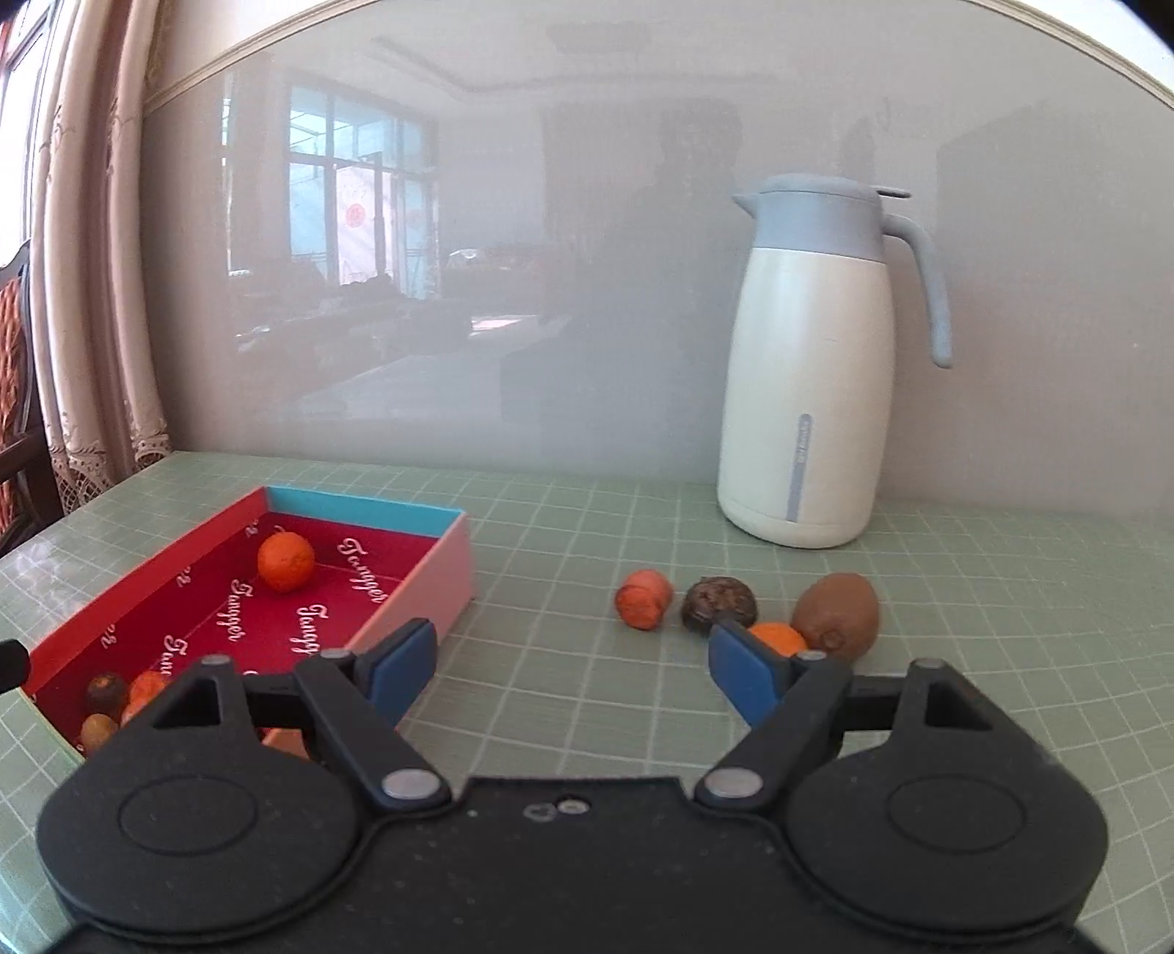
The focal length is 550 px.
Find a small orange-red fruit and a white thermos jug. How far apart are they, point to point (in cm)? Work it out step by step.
Small orange-red fruit: at (644, 599), depth ≈ 27.6 cm
White thermos jug: at (808, 368), depth ≈ 31.2 cm
Difference in the image plane ≈ 17.3 cm
Depth difference = 31.2 − 27.6 = 3.6 cm
Distance = √(difference in the image plane² + depth difference²) = √(17.3² + 3.6²) = 17.7 cm
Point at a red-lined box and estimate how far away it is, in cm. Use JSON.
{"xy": [441, 573], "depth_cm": 26.6}
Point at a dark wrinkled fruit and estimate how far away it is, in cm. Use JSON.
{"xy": [720, 604], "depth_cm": 27.2}
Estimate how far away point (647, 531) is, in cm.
38.7
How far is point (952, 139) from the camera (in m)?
0.301
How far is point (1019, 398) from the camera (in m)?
0.370
